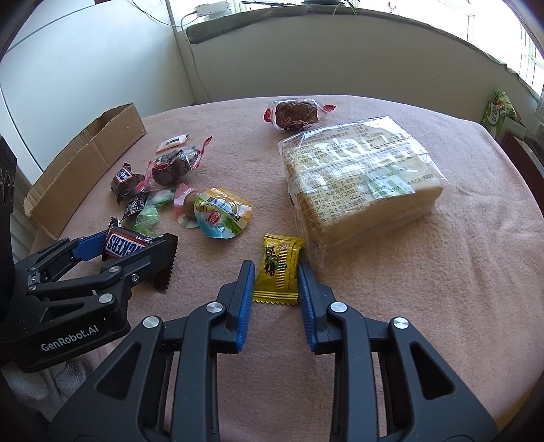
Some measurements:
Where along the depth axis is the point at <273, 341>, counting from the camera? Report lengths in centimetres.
Around 10.0 centimetres.
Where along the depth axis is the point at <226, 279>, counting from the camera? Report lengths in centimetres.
Around 12.7 centimetres.
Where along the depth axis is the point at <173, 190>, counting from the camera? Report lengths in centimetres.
Around 18.5 centimetres.
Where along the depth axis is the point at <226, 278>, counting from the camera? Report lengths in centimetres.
Around 12.7 centimetres.
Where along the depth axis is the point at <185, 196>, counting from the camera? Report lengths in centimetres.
Around 16.8 centimetres.
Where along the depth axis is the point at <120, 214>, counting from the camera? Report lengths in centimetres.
Around 17.9 centimetres.
